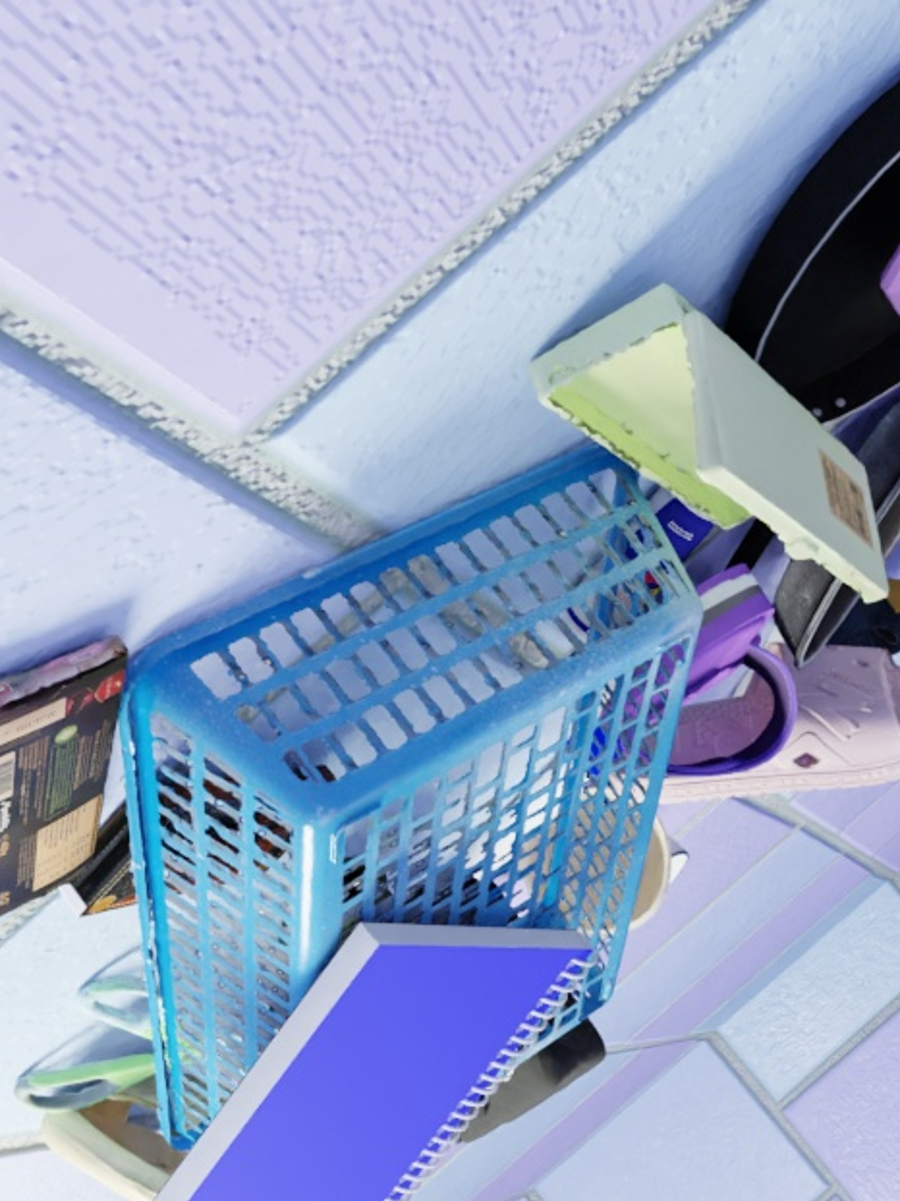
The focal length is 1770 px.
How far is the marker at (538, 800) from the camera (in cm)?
109.8
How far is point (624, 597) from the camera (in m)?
0.856
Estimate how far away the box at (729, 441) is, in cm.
73.1
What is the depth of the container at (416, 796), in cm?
81.5
